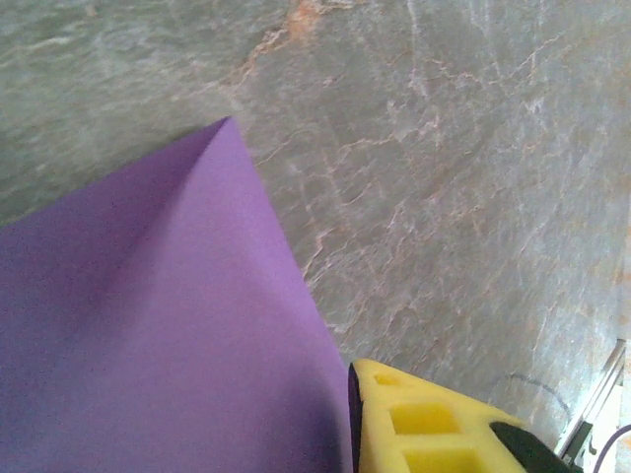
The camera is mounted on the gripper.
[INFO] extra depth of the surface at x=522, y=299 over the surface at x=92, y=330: 19.9 cm
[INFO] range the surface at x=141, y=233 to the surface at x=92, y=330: 2.3 cm
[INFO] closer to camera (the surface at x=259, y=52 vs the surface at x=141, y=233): the surface at x=141, y=233
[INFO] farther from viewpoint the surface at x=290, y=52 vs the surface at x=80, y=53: the surface at x=290, y=52
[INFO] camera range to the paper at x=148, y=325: 8.9 cm
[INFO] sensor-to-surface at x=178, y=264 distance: 9.4 cm
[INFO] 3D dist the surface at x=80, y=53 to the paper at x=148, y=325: 6.3 cm
